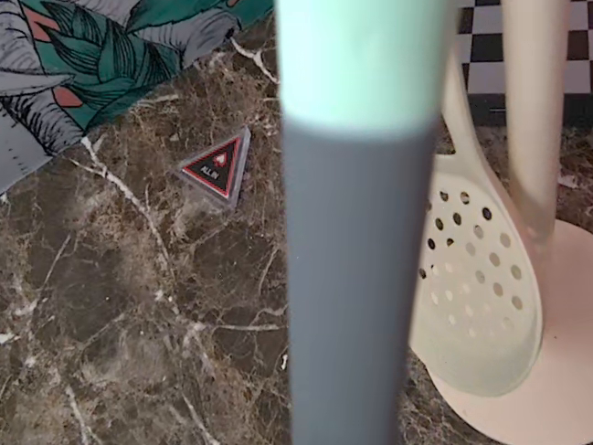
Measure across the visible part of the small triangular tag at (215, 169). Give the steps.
Actual size ≈ 5.4 cm
Edges: (203, 191), (237, 132)
Size in pixels = √((237 - 203)² + (191 - 132)²) = 68 px
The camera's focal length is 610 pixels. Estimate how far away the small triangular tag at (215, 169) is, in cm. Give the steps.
Depth = focal length · actual size / size in pixels = 610 · 5.4 / 68 = 48.4 cm
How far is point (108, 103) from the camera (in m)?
0.619
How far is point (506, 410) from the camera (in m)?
0.357
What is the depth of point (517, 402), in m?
0.358
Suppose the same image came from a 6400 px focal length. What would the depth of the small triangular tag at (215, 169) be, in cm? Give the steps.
Depth = focal length · actual size / size in pixels = 6400 · 5.4 / 68 = 508.2 cm
